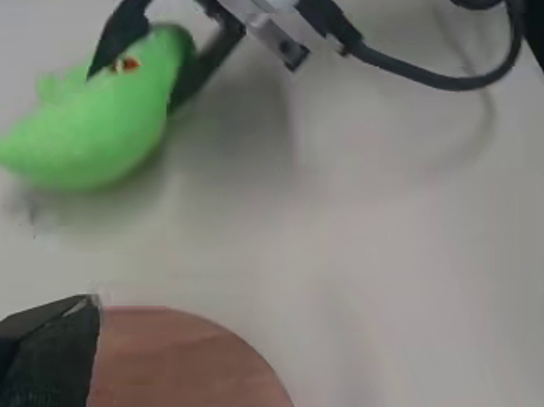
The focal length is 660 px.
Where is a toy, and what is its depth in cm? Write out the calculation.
Location: (93, 125)
Endpoints: (3, 167), (172, 87)
Apparent size = sqrt((172 - 3)^2 + (167 - 87)^2) = 187 px
Physical size: about 7.9 cm
Depth = focal length * physical size / apparent size = 660 * 7.9 / 187 = 27.9 cm
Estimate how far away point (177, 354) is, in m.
0.241
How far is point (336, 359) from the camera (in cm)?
24.3
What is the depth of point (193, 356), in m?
0.240
